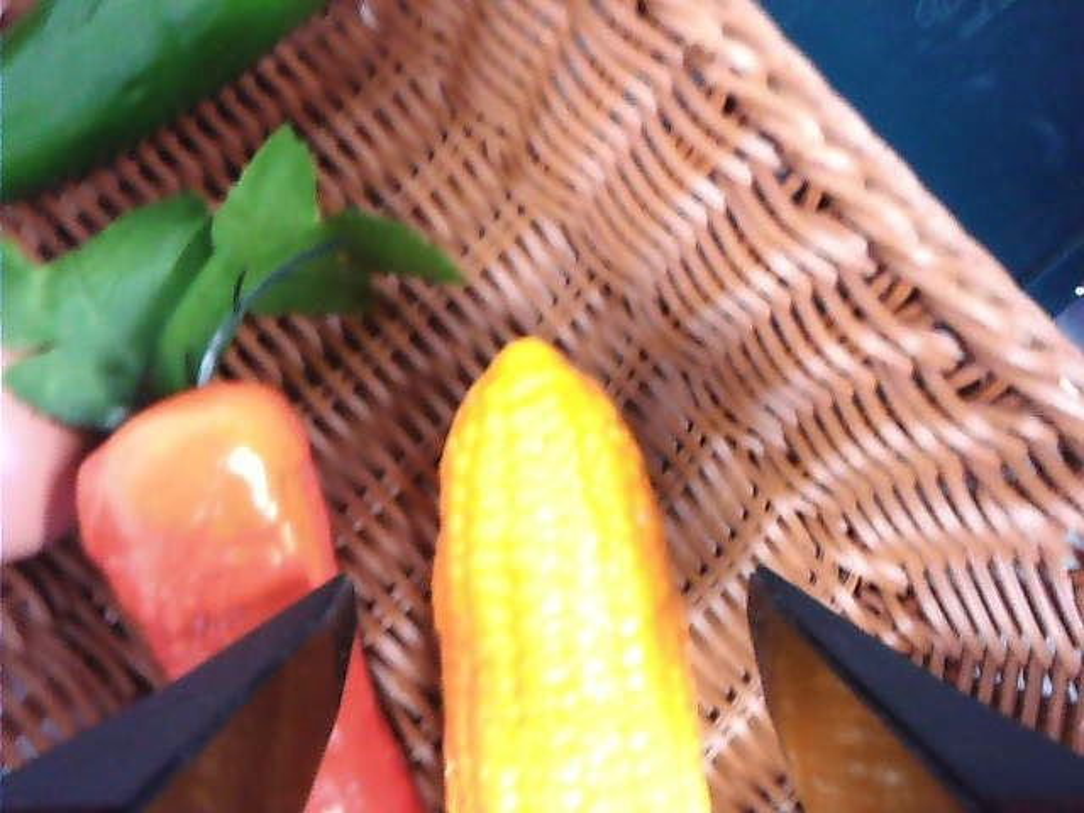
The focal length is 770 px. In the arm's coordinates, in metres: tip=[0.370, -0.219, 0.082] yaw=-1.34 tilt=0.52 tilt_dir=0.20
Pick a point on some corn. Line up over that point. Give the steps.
Corn: at (566, 610)
Going straight down, the gripper lands at: (560, 590)
Error right in the image ≈ 0.001 m
Error up in the image ≈ -0.003 m
Image right, in the arm's axes = (cos(yaw), sin(yaw)) = (cos(-1.34), sin(-1.34)) = (0.229, -0.973)
Image up, in the arm's axes = (-sin(yaw), cos(yaw)) = (0.973, 0.229)
Move = error right × image right + error up × image up = 0.001 × (0.229, -0.973) + (-0.003) × (0.973, 0.229) = (-0.003, -0.002) m
Goal = tip + move = (0.370, -0.219) + (-0.003, -0.002) = (0.367, -0.221) m
Distance to move = √((-0.003)² + (-0.002)²) = 0.004 m
Lined up before the move (within 0.02 m)? 0.004 < 0.02, so yes
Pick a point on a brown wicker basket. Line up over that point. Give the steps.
Brown wicker basket: at (812, 339)
Going straight down, the gripper lands at: (560, 590)
Error right in the image ≈ 0.049 m
Error up in the image ≈ 0.045 m
Image right, in the arm's axes = (cos(yaw), sin(yaw)) = (cos(-1.34), sin(-1.34)) = (0.229, -0.973)
Image up, in the arm's axes = (-sin(yaw), cos(yaw)) = (0.973, 0.229)
Move = error right × image right + error up × image up = 0.049 × (0.229, -0.973) + 0.045 × (0.973, 0.229) = (0.055, -0.037) m
Goal = tip + move = (0.370, -0.219) + (0.055, -0.037) = (0.425, -0.256) m
Distance to move = √(0.055² + (-0.037)²) = 0.066 m
Lined up before the move (within 0.02 m)? 0.066 ≥ 0.02, so no
